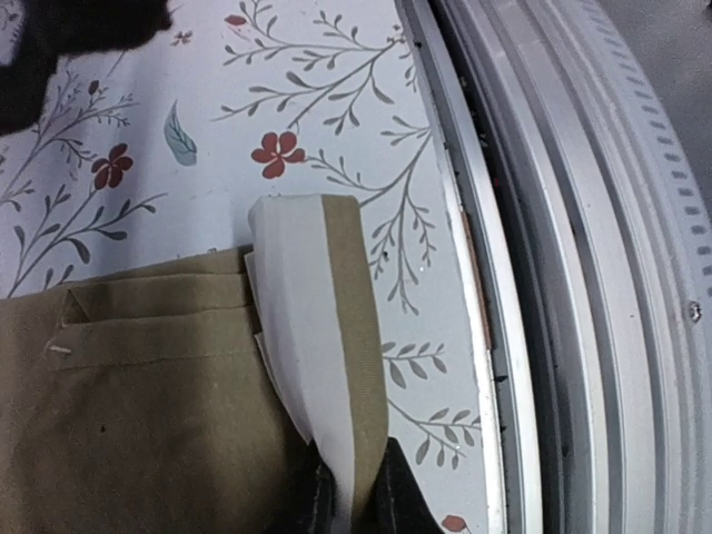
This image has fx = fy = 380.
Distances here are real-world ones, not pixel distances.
Please determine how far apart pixel (207, 506) and pixel (95, 135) are.
136 millimetres or so.
Could you figure out which of pixel (95, 135) and pixel (537, 49) is farther away?
Pixel (537, 49) is farther.
How far does the camera sit from pixel (36, 374)?
Roughly 83 millimetres from the viewpoint.
Can you tell me which is farther away, pixel (614, 264) or pixel (414, 465)?
Pixel (614, 264) is the farther one.
How far away from the viewer does pixel (207, 506) sit?
That's 81 millimetres.
the depth at pixel (607, 428)?
The depth is 112 millimetres.
Calculate the distance from pixel (607, 428) to pixel (414, 465).
79 millimetres
